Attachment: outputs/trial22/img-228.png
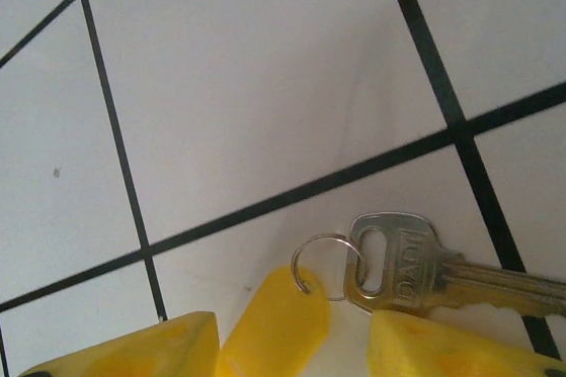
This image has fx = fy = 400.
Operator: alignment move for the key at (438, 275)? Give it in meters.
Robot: right: 0.03; up: 0.02
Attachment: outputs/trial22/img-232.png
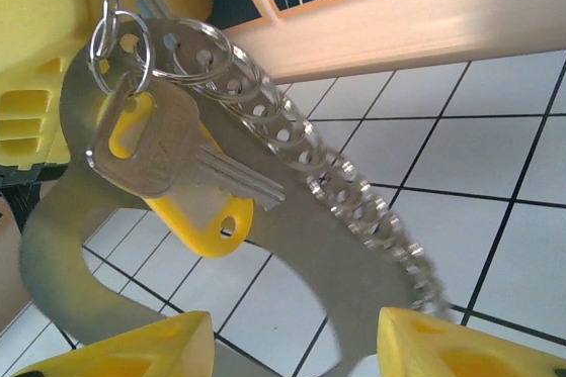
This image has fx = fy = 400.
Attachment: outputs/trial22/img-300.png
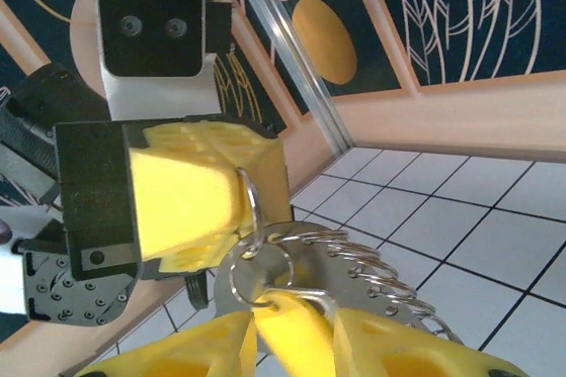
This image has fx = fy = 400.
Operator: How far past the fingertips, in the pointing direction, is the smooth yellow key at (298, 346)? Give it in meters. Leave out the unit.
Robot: 0.01
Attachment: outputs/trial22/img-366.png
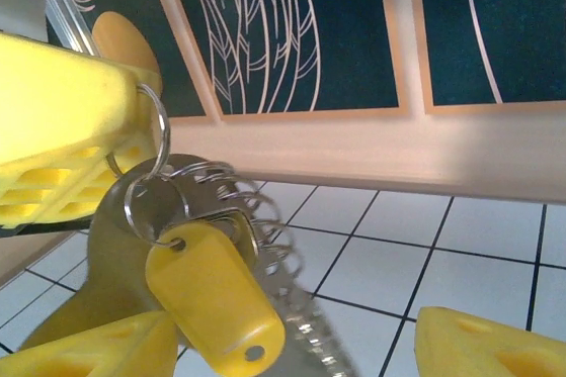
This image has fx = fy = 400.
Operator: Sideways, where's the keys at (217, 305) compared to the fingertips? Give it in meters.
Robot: left: 0.02
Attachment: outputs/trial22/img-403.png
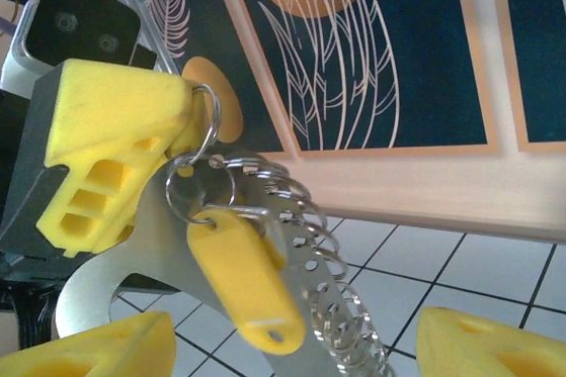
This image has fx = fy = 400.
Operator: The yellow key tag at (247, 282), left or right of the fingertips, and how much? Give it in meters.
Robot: left: 0.01
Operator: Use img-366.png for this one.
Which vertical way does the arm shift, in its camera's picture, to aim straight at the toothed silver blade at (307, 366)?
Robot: down
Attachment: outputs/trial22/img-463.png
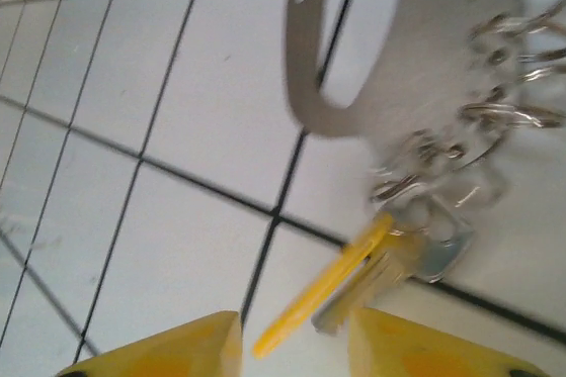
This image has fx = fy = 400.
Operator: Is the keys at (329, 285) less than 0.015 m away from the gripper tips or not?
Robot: No.
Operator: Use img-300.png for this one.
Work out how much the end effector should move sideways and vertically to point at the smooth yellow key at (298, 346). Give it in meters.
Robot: right: 0.00; down: 0.02
